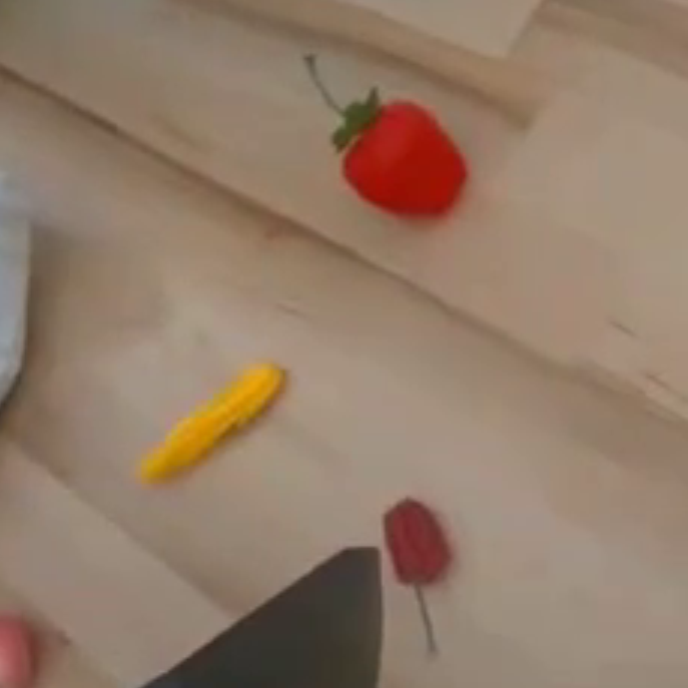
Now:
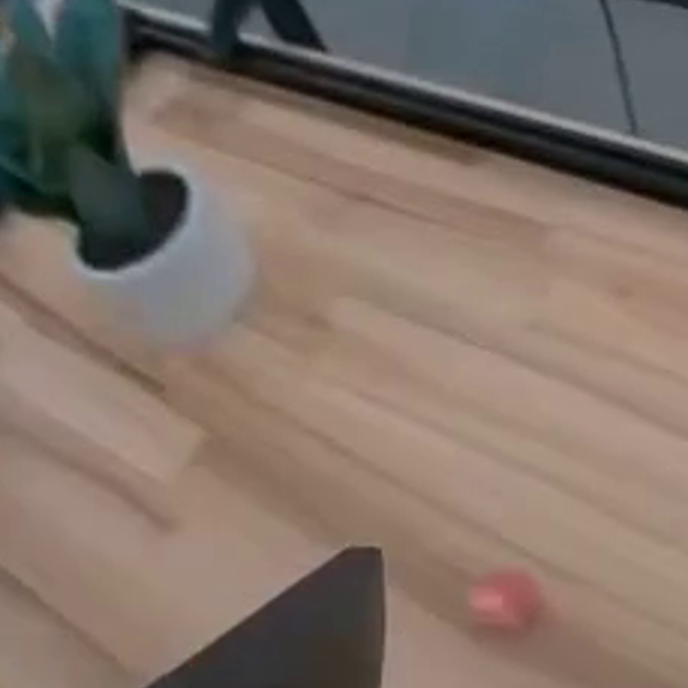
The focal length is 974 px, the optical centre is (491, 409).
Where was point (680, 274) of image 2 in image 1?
out of view
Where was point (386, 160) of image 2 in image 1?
out of view
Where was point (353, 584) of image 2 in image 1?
on the gripper
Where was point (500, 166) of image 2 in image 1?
out of view
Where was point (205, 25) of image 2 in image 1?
out of view
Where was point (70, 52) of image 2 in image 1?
out of view
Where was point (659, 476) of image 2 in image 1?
out of view
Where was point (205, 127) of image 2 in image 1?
out of view
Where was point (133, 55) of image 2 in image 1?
out of view
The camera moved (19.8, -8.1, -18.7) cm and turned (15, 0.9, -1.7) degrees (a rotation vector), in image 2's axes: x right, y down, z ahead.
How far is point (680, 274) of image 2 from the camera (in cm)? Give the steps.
Same point in image 1: out of view, so can't triangulate
Depth ≈ 56.7 cm
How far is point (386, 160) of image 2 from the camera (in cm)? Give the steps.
Same point in image 1: out of view, so can't triangulate
Depth ≈ 67.7 cm
